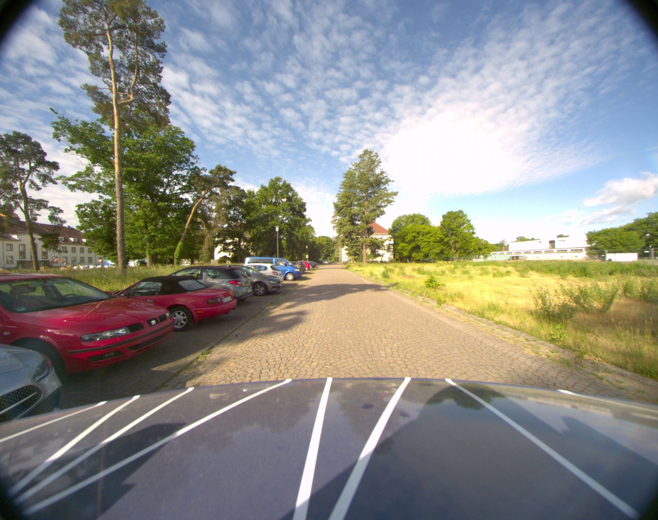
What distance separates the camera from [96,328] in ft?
10.7

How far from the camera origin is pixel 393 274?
786 inches

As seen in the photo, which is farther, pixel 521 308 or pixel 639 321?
pixel 521 308

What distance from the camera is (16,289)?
3.50m

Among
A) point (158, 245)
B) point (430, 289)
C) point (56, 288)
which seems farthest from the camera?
point (158, 245)

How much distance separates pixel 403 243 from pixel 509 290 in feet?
177

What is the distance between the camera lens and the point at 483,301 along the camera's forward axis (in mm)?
8584

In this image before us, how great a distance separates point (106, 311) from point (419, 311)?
7813 mm

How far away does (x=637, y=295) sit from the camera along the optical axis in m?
6.87

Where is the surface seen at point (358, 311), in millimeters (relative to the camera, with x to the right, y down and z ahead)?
(938, 1598, 7584)

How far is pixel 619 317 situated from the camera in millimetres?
5875

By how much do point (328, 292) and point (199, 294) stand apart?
6.72 m

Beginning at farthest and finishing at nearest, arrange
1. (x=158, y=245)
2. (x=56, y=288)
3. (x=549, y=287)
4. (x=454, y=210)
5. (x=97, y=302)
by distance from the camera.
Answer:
(x=454, y=210) → (x=158, y=245) → (x=549, y=287) → (x=97, y=302) → (x=56, y=288)

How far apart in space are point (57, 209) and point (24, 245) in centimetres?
6365

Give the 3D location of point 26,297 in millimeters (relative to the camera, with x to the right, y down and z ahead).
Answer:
(-4597, 535, 3499)

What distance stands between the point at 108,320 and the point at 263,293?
7.13m

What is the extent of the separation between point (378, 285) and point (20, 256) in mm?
114812

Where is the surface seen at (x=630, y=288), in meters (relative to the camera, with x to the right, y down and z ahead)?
(8.97, 0.76, 6.91)

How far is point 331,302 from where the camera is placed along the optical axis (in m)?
9.21

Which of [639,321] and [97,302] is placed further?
[639,321]

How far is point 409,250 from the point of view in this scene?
70621mm

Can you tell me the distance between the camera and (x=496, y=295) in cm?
918

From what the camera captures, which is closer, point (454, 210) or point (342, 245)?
point (454, 210)
